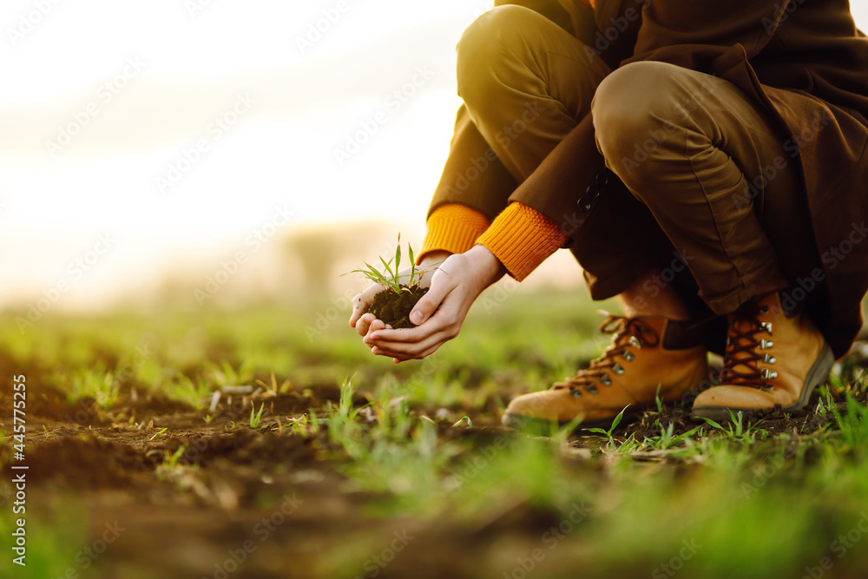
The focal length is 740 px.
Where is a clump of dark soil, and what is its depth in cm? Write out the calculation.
Pixel: (397, 305)
Opposite edges: (375, 315), (427, 290)
Apparent size = √((427 − 375)² + (315 − 290)²) = 58 px
Actual size ≈ 7.1 cm
Depth = focal length × actual size ÷ apparent size = 740 × 7.1 ÷ 58 = 90.6 cm
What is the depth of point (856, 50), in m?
0.986
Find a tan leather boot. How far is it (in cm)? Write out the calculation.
Pixel: (618, 377)
Opposite edges: (507, 425), (700, 342)
Apparent size = √((700 − 507)² + (425 − 342)²) = 210 px
Actual size ≈ 31.2 cm
Depth = focal length × actual size ÷ apparent size = 740 × 31.2 ÷ 210 = 109.9 cm
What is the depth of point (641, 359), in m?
1.100
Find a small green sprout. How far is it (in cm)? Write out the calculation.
Pixel: (394, 271)
Opposite edges: (343, 274), (430, 268)
Apparent size = √((430 − 343)² + (274 − 268)²) = 87 px
Actual size ≈ 11.1 cm
Depth = focal length × actual size ÷ apparent size = 740 × 11.1 ÷ 87 = 94.4 cm
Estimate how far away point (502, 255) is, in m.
0.907
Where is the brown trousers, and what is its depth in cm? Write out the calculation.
Pixel: (650, 152)
Opposite edges: (465, 32), (788, 269)
Apparent size = √((788 − 465)² + (269 − 32)²) = 401 px
Actual size ≈ 51.5 cm
Depth = focal length × actual size ÷ apparent size = 740 × 51.5 ÷ 401 = 95.0 cm
